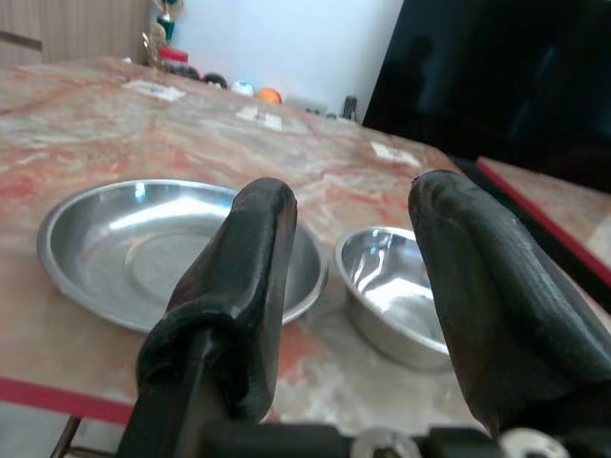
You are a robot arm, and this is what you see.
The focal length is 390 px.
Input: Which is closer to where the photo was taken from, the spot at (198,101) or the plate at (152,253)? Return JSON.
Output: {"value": "plate at (152,253)"}
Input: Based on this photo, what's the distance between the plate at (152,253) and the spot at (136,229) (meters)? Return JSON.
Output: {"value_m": 0.028}
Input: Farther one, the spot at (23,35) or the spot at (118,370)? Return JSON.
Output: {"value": "spot at (23,35)"}
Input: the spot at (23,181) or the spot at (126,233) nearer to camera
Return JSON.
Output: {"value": "spot at (126,233)"}
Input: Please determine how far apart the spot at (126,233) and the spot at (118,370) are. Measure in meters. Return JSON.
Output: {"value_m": 0.111}
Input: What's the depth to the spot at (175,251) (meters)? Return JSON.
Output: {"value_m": 0.275}
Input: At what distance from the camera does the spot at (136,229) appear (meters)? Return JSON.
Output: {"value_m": 0.281}
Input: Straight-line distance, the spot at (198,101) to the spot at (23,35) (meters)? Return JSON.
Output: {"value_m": 0.539}
